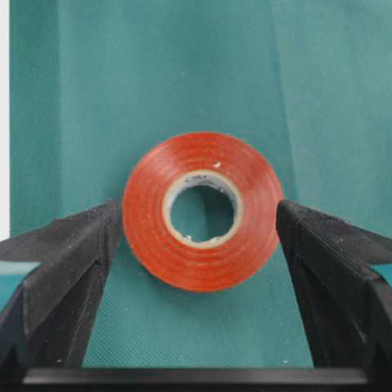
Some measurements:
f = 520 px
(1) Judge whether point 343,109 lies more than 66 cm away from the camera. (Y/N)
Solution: N
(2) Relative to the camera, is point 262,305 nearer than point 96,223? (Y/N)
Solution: N
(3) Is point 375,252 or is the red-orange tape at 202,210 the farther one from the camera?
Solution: the red-orange tape at 202,210
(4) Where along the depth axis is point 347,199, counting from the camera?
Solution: 25.6 cm
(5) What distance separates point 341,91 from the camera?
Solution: 27.0 cm
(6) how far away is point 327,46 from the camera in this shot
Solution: 27.6 cm
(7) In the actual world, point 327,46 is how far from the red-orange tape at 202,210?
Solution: 11.2 cm
